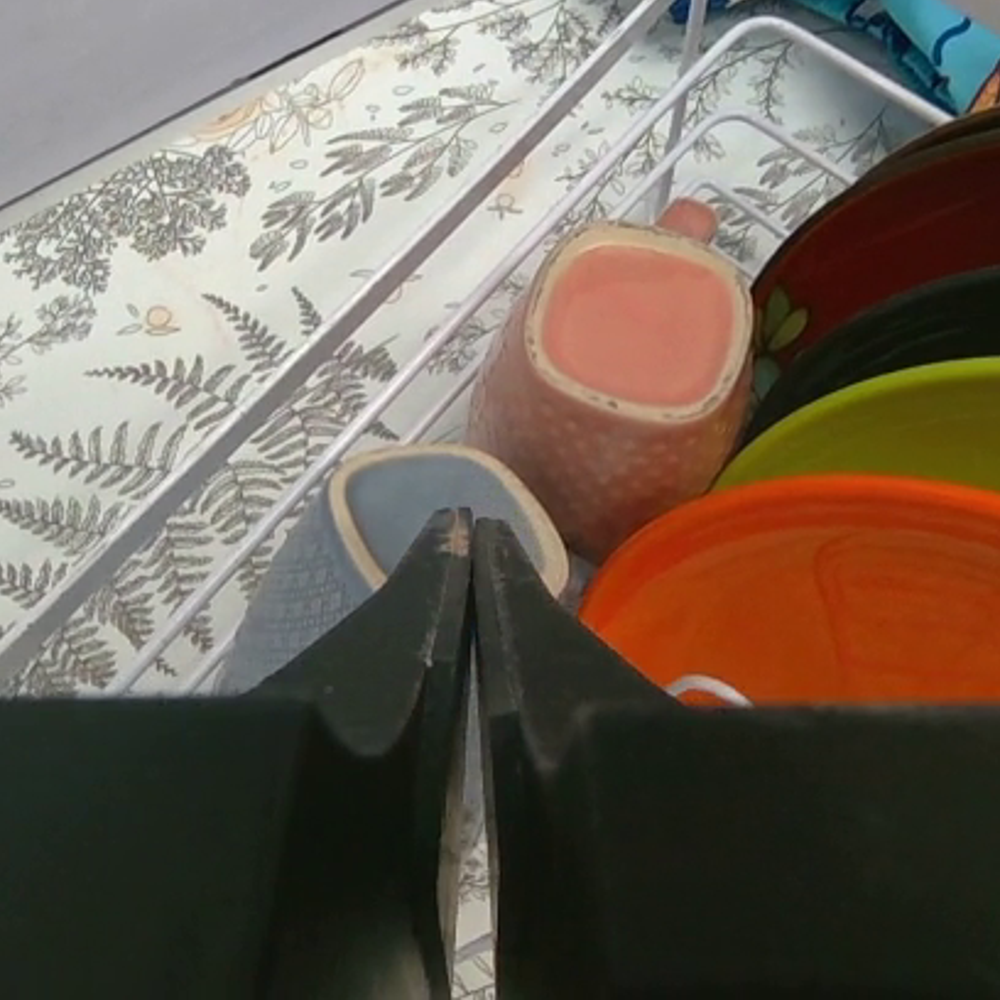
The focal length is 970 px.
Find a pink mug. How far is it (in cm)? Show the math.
Position in the image: (611, 398)
Opposite edges: (539, 274), (722, 462)
Apparent size = √((722 − 539)² + (462 − 274)²) = 262 px
Real size ≈ 5.3 cm
Distance = focal length × real size ÷ apparent size = 970 × 5.3 ÷ 262 = 19.6 cm
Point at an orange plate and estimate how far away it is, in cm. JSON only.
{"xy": [802, 589], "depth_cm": 17.6}
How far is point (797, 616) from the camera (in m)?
0.180
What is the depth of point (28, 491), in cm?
28.1
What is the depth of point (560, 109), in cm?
20.3
